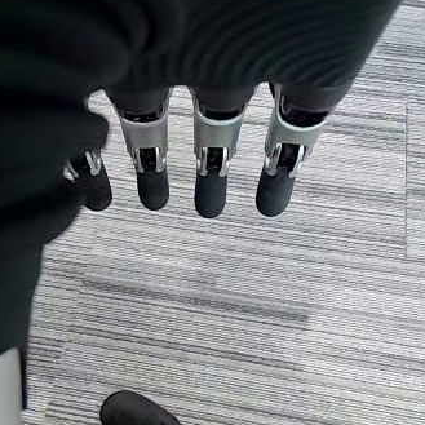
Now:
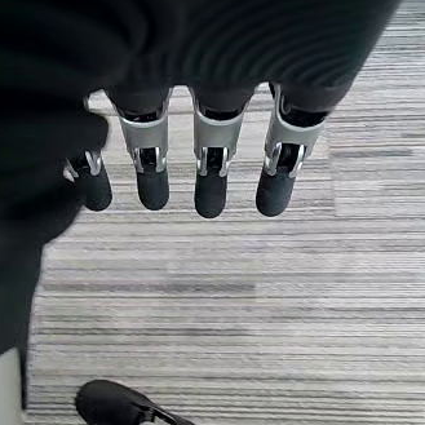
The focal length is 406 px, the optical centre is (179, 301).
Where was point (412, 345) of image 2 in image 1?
out of view
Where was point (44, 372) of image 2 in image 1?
[71, 374]
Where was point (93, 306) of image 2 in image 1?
[132, 311]
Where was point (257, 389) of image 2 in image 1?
out of view
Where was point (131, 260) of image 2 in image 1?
[179, 267]
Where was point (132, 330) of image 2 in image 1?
[170, 342]
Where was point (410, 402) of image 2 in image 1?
out of view
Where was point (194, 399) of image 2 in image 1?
out of view
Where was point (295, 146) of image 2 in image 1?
on the gripper
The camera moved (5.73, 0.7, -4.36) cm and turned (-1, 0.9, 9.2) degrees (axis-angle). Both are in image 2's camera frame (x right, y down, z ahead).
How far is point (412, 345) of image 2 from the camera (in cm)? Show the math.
Match in image 1: out of view, so can't triangulate
Depth ≈ 57.2 cm
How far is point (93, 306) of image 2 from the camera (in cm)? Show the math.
Match in image 1: (132, 311)
Lens distortion: small
With the camera's turn undone = (132, 311) rotated by (1, -0.9, -9.2) degrees = (127, 312)
Shift in x = 127 − 93 = 34 px
Pixels from centre = 127 − 179 = -52 px
Depth = (focal length × move right − pixels from centre × move ahead) / shift = (406 × 5.73 − (-52) × (-4.36)) / 34 = (2326.38 − 226.72) / 34 = 2099.66 / 34 = 61.8 cm
